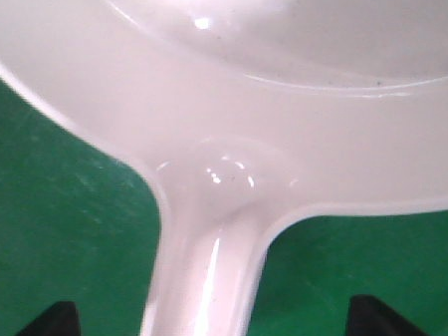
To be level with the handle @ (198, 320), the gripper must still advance 2 centimetres.
